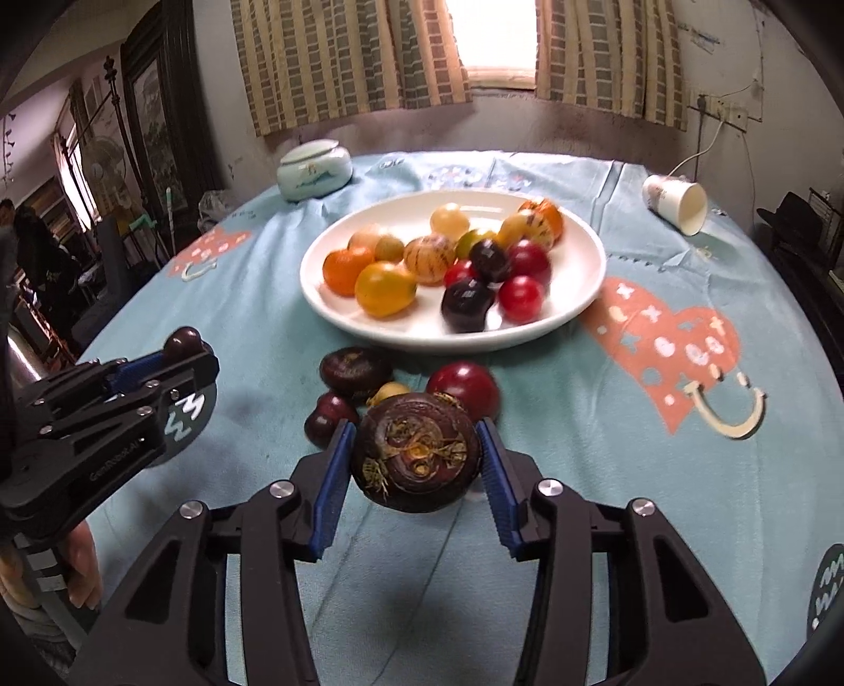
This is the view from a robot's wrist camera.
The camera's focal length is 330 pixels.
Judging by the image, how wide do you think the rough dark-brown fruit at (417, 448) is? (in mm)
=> Maybe 43 mm.
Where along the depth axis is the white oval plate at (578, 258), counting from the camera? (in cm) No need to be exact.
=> It's roughly 25 cm from the lens.
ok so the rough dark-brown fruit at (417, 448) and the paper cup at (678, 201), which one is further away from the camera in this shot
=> The paper cup is further.
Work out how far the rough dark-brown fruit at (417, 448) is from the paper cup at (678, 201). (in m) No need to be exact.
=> 0.42 m or so.
